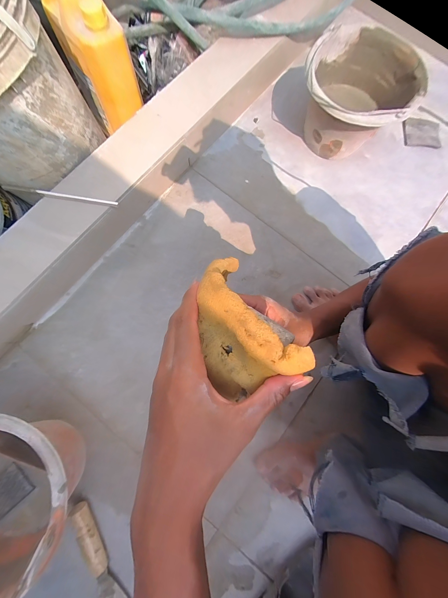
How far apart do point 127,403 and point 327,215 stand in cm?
66.9

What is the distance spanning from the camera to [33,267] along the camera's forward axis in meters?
0.491

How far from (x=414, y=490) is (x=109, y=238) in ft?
2.092

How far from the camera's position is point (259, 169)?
0.620m

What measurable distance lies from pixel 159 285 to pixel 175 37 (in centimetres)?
58.6

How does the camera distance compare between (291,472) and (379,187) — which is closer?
(291,472)

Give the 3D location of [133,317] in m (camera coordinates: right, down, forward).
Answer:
(-0.214, 0.044, 0.533)

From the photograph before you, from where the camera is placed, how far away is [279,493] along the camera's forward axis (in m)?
0.471

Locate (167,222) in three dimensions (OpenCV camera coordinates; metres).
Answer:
(-0.146, -0.196, 0.577)

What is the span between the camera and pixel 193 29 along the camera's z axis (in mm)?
512

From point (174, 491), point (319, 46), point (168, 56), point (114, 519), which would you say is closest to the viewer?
point (174, 491)

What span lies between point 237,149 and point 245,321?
636 millimetres

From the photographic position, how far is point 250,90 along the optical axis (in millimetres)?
610

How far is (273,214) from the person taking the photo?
0.588 m

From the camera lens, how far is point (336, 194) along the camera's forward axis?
605 mm

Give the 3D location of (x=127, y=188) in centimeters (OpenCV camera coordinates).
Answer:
(-20.7, -23.5, 48.2)

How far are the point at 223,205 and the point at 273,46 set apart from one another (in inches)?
15.67

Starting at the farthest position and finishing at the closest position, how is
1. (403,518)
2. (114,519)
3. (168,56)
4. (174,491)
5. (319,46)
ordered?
1. (168,56)
2. (319,46)
3. (114,519)
4. (403,518)
5. (174,491)

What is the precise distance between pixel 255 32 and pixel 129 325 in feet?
2.467

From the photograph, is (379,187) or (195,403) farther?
(379,187)

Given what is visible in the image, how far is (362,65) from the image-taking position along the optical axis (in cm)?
52.0

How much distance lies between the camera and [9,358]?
50.2 cm

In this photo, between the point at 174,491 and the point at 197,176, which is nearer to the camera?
the point at 174,491
